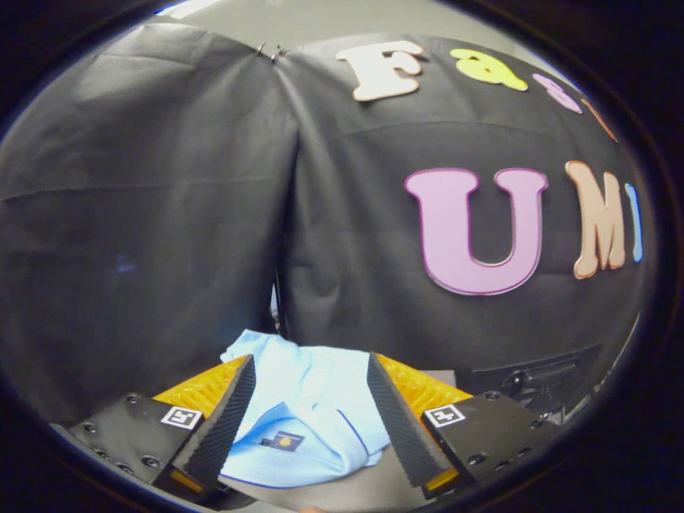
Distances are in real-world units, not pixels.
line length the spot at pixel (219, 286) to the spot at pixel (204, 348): 13.5 cm
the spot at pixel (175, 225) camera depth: 28.7 cm
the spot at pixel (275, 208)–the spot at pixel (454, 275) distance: 40.3 cm
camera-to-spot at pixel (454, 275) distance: 45.5 cm
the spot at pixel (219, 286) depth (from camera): 35.7 cm
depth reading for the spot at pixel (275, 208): 44.7 cm
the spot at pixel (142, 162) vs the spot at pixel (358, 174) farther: The spot at pixel (358, 174)
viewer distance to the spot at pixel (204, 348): 32.7 cm
